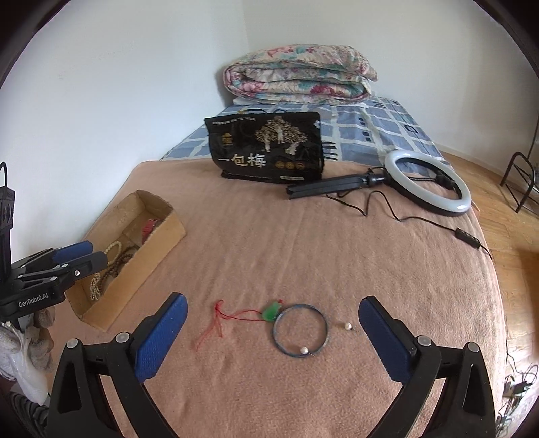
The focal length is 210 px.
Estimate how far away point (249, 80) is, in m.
0.830
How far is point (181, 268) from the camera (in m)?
0.316
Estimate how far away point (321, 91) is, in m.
0.804
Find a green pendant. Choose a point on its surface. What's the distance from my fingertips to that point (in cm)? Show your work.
Where the fingertips would meet: at (272, 291), depth ≈ 12.9 cm
Green pendant: at (271, 311), depth ≈ 25.7 cm
Forward = object depth − fingertip depth = 25.7 − 12.9 = 12.8 cm
Right of the fingertips ≈ -0.1 cm
Down from the fingertips ≈ 6.4 cm
Total distance = √(forward² + right² + down²) = √(12.8² + (-0.1)² + 6.4²) = 14.3 cm
